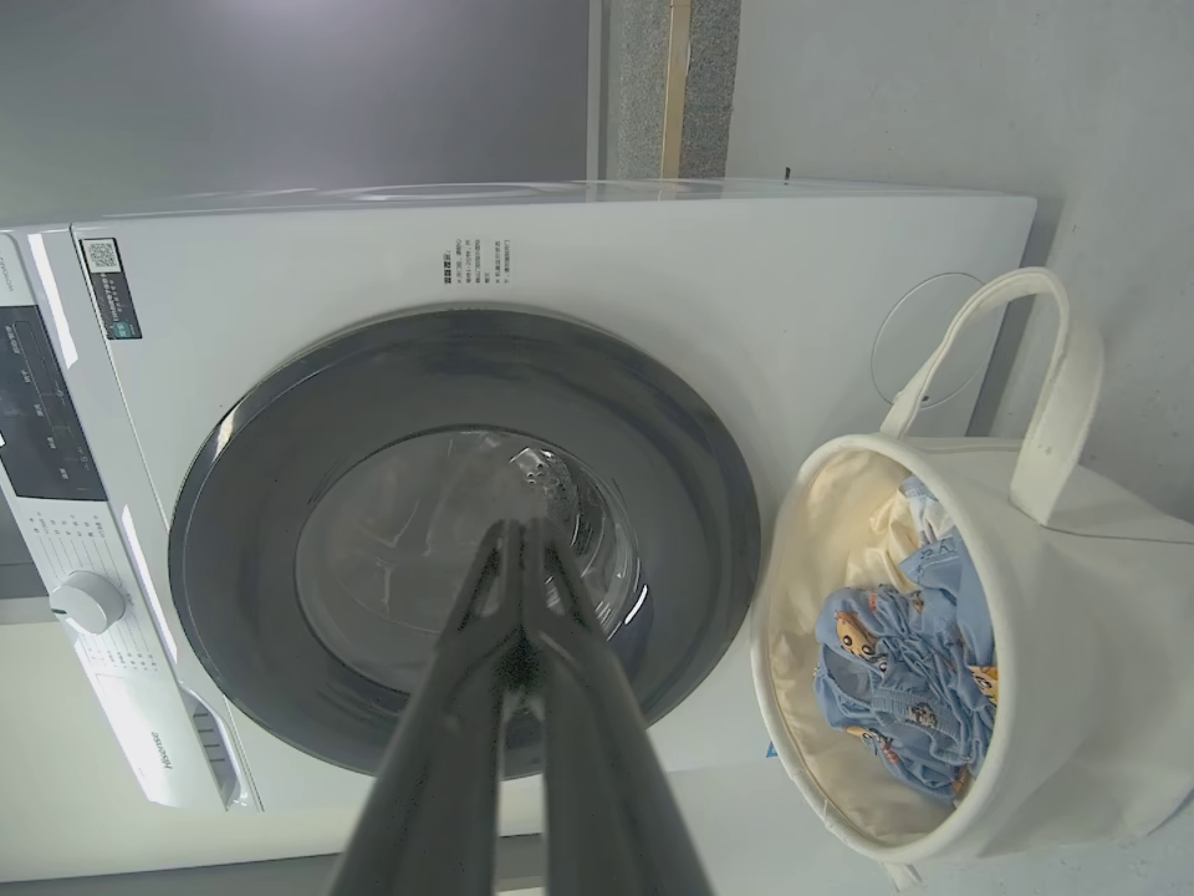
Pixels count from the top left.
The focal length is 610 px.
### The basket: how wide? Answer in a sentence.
The span of the basket from edge to edge is 313 millimetres.

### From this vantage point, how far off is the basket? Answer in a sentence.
The basket is at a depth of 316 millimetres.

